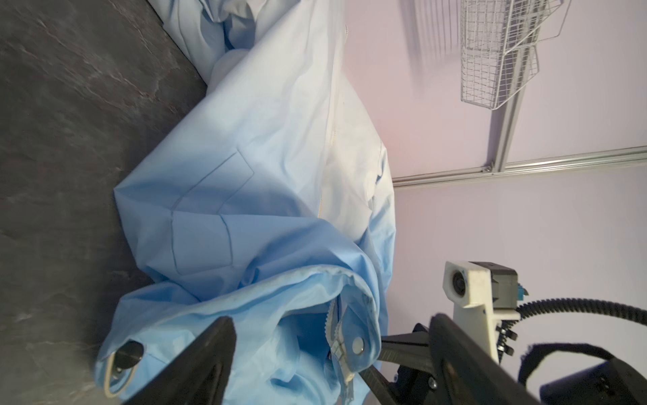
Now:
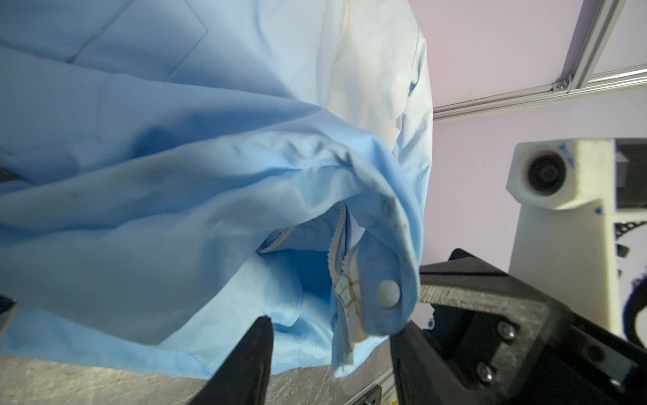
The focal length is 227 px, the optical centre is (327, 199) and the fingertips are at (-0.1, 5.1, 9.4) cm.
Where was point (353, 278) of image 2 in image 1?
[341, 340]
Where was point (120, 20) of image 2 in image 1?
[209, 176]
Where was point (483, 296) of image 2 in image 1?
[420, 360]
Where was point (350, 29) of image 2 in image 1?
[334, 145]
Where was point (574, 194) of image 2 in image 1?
[468, 301]
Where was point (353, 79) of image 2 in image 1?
[337, 178]
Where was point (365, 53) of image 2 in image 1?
[344, 158]
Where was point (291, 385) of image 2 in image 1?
out of view
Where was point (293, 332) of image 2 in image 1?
[291, 387]
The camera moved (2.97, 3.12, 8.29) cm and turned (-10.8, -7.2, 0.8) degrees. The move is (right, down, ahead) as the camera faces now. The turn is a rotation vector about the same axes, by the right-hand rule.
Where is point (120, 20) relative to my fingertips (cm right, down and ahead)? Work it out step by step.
In image 1: (209, 176)
Lens distortion: small
Without the rotation = (209, 176) rotated by (10.8, 7.2, -0.8) degrees = (239, 135)
Parallax in x = 239 - 120 = 119 px
Pixels from centre = 239 - 327 = -88 px
Depth = (focal length * move right - pixels from centre * move ahead) / parallax = (227 * 2.97 - (-88) * 8.29) / 119 = (674.19 - (-729.52)) / 119 = 1403.71 / 119 = 11.8 cm
Right of the camera ~ -10.8 cm
Down from the camera ~ -8.7 cm
From the fingertips = (right, down, depth) - fingertips = (-10.8, -8.7, 11.8) - (-0.1, 5.1, 9.4) = (-10.7, -13.8, 2.4) cm
Is that point where the fingertips would close? no
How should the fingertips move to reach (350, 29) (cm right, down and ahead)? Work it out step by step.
In image 1: (334, 145)
Lens distortion: small, but non-square pixels can throw off triangulation
Depth by eye ~ 24.3 cm
Right of the camera ~ 2.4 cm
Down from the camera ~ -17.0 cm
From the fingertips = (right, down, depth) - fingertips = (2.4, -17.0, 24.3) - (-0.1, 5.1, 9.4) = (2.5, -22.1, 14.9) cm
Is that point where the fingertips would close? no
